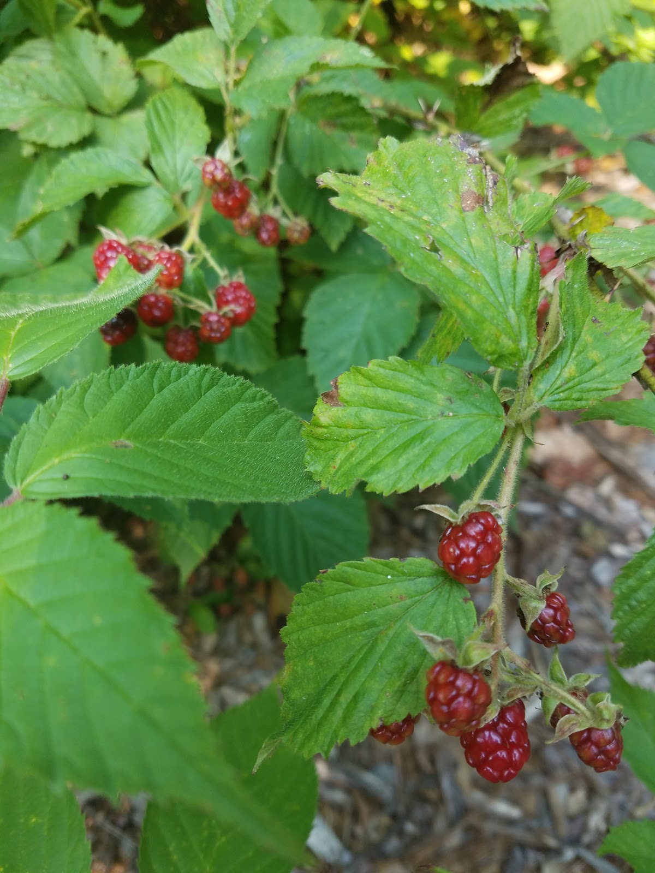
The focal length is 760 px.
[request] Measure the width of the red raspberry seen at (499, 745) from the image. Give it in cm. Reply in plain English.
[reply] Measured across, the red raspberry seen at (499, 745) comes to 1.2 centimeters.
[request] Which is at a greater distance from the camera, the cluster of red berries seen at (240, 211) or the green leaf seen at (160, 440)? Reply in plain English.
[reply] Seen from the camera, of the cluster of red berries seen at (240, 211) and the green leaf seen at (160, 440) the further one is the cluster of red berries.
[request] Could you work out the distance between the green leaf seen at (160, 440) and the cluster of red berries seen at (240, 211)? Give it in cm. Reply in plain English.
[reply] The direct distance between the green leaf seen at (160, 440) and the cluster of red berries seen at (240, 211) works out to 10.8 centimeters.
